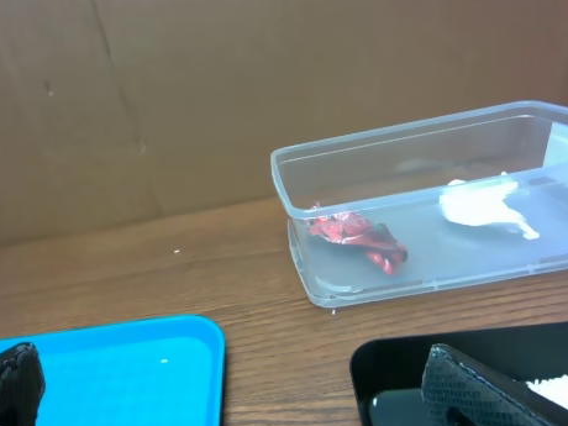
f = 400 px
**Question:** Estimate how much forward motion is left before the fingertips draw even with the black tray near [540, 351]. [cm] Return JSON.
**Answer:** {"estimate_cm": 13.1}

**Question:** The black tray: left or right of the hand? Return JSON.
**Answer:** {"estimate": "right"}

